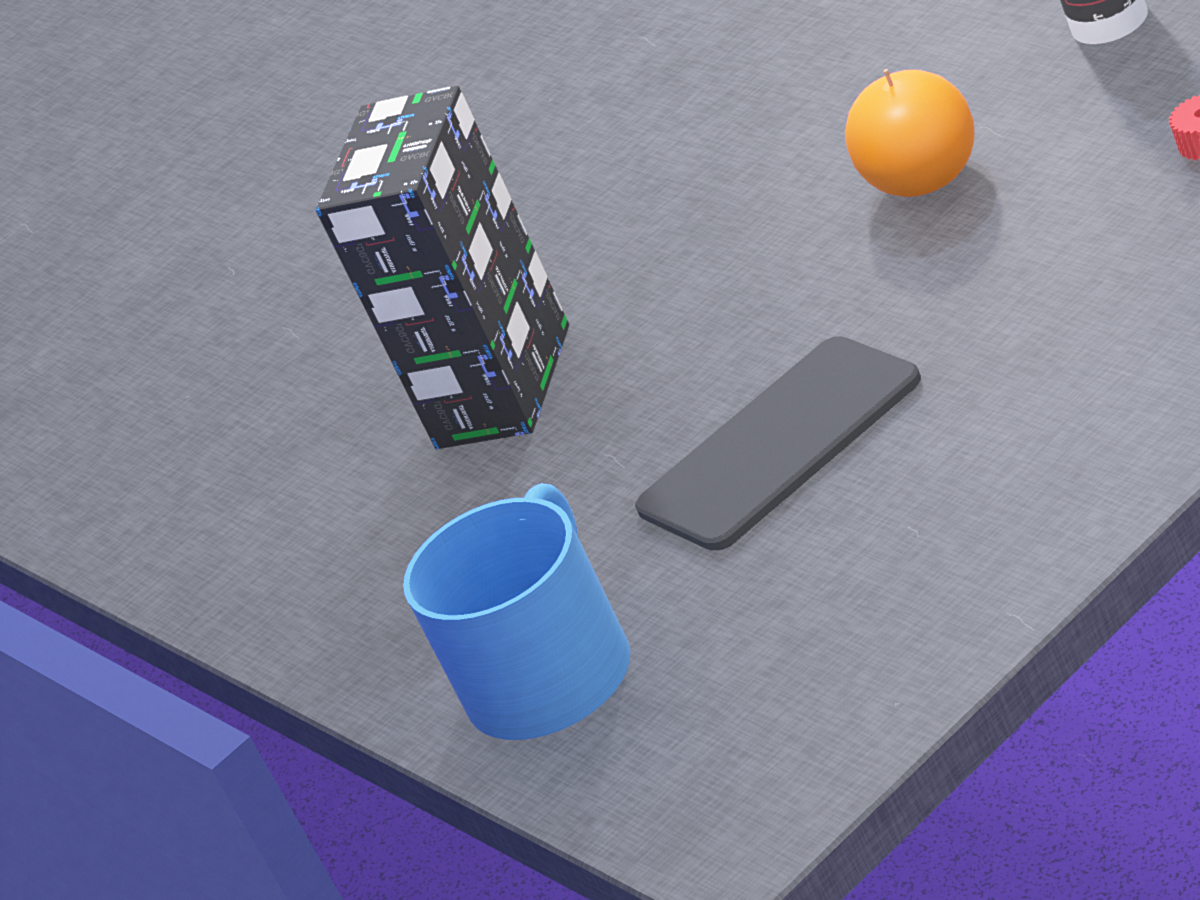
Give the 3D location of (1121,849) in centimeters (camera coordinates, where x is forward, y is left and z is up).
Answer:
(257.5, -35.5, -27.2)

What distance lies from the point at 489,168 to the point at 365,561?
0.224 m

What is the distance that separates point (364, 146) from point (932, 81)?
312mm

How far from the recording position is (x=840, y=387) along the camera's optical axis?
1954 mm

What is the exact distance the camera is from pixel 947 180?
2061mm

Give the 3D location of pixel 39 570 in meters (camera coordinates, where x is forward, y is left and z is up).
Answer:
(2.114, 0.314, -0.067)

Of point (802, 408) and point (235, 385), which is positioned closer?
point (802, 408)

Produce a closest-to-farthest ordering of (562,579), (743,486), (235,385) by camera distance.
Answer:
(562,579), (743,486), (235,385)

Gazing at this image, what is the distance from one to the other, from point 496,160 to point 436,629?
545 millimetres

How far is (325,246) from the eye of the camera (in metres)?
2.279

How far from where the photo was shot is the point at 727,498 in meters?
1.914

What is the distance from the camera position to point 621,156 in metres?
2.234

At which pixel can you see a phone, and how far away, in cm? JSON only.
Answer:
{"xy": [777, 442], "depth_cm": 193.6}

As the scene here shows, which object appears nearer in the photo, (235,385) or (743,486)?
(743,486)

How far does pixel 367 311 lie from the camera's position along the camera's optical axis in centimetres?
200.7

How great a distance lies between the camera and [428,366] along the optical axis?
202.4 centimetres

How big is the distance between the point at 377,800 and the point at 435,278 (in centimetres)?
100.4

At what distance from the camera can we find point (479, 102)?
2349mm
